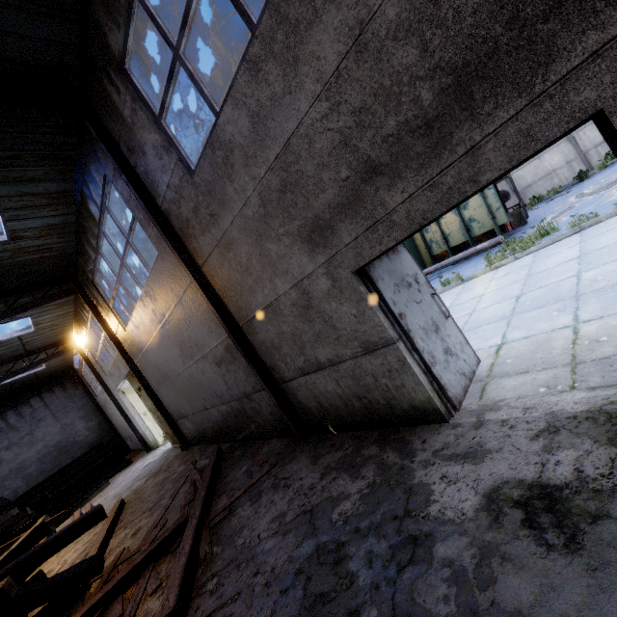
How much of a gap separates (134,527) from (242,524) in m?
4.67

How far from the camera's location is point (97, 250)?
9109 millimetres

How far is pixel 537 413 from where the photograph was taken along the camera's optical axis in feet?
10.2

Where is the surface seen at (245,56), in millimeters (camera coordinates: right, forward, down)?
(-704, 3438, -2809)

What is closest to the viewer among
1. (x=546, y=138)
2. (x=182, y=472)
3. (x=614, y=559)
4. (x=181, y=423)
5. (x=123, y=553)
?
(x=614, y=559)

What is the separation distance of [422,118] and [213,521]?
20.3 feet

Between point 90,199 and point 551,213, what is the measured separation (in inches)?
587

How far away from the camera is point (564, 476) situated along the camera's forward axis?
93.3 inches

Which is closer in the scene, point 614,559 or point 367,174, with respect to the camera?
point 614,559

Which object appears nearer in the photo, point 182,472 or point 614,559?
point 614,559

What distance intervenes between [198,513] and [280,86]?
6.38m

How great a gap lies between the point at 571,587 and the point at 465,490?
1.02m

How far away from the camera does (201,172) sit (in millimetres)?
4633

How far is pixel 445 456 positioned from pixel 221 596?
295cm

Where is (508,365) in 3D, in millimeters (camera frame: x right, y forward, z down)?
(2801, 4320, 803)

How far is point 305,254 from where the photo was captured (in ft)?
13.3

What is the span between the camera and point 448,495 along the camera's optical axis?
285cm

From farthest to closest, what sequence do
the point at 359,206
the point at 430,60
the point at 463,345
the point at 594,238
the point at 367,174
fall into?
the point at 594,238 > the point at 463,345 > the point at 359,206 > the point at 367,174 > the point at 430,60

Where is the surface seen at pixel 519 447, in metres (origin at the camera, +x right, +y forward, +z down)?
(1.95, 2.86, 1.29)

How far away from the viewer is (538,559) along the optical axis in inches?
78.5

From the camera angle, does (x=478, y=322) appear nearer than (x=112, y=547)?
Yes

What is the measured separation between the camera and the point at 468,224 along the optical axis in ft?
43.2

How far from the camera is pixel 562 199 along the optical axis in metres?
12.6
